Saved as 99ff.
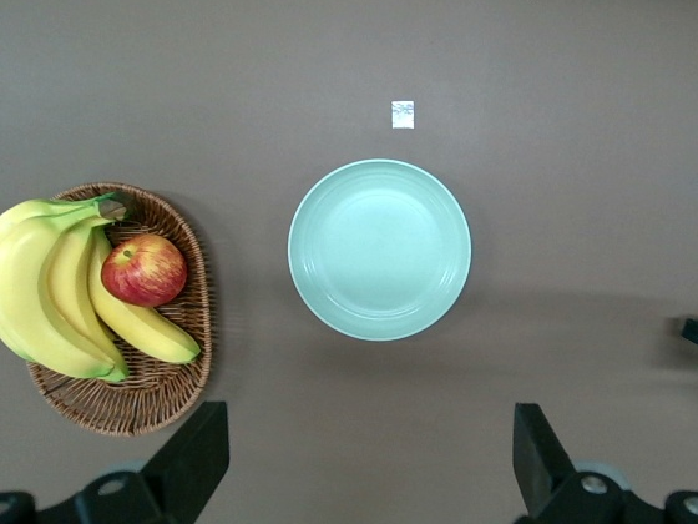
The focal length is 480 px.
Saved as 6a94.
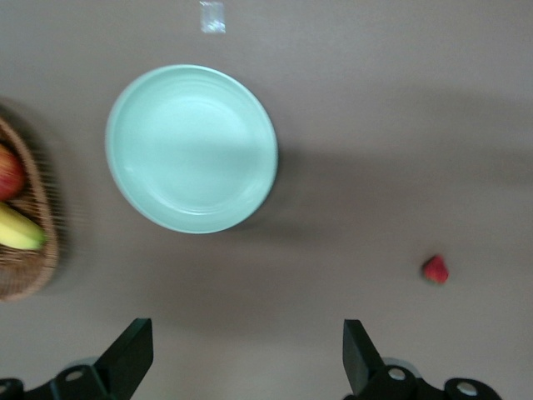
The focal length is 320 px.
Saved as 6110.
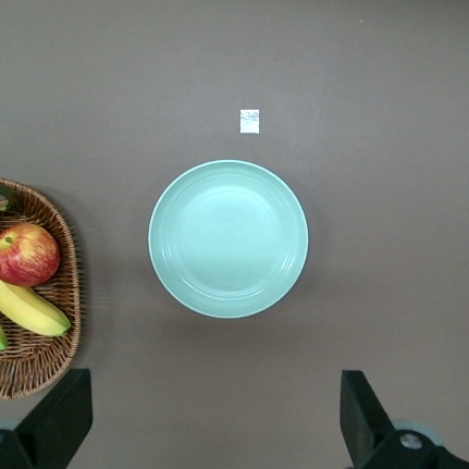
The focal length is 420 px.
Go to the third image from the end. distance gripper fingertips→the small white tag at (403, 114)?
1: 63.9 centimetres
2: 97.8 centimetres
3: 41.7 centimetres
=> 3
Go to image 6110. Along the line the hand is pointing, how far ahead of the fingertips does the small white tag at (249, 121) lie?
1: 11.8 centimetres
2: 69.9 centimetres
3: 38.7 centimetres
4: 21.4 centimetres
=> 3
